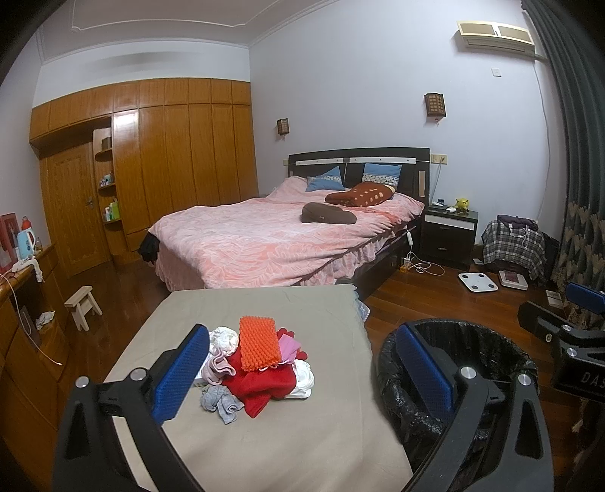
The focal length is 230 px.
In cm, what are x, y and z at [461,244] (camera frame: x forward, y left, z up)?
(159.7, -131.9, 11.2)

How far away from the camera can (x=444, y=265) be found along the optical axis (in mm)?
1770

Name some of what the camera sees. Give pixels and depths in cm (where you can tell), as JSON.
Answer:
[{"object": "nightstand", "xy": [449, 235], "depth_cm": 165.3}, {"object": "small stool", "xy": [83, 312]}, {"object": "cloth-covered table", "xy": [302, 435], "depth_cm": 26.3}, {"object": "bed", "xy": [272, 238], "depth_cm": 106.0}, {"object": "wardrobe", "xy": [170, 159], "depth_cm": 260.5}]

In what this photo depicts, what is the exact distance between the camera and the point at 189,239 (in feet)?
3.474

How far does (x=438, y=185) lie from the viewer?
6.214 feet

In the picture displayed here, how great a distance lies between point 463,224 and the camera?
153.7 cm

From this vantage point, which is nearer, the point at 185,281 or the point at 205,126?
the point at 185,281

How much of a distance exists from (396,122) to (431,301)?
5.869ft

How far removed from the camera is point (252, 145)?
3506 millimetres

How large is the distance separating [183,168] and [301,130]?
1739 mm

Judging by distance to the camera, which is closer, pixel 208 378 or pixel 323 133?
pixel 208 378

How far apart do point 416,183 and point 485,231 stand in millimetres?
822

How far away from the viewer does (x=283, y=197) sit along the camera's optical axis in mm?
2537

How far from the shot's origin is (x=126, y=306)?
4.982 feet

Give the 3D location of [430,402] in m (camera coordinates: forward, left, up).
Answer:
(0.069, -0.051, -0.057)

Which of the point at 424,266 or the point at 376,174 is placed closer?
the point at 424,266

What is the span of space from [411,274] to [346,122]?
6.087 feet

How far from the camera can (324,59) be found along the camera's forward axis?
2136 millimetres
